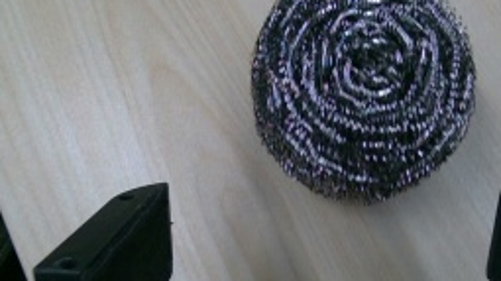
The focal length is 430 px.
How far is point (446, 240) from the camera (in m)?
0.134
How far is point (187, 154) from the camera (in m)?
0.144
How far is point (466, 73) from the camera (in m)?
0.109
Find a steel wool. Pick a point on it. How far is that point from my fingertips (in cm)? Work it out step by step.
Where the fingertips would meet: at (321, 199), depth ≈ 11.2 cm
Steel wool: at (364, 87), depth ≈ 10.6 cm
Forward = object depth − fingertip depth = 10.6 − 11.2 = -0.6 cm
Right of the fingertips ≈ 1.0 cm
Down from the fingertips ≈ -2.8 cm
Distance = √(forward² + right² + down²) = √((-0.6)² + 1.0² + (-2.8)²) = 3.0 cm
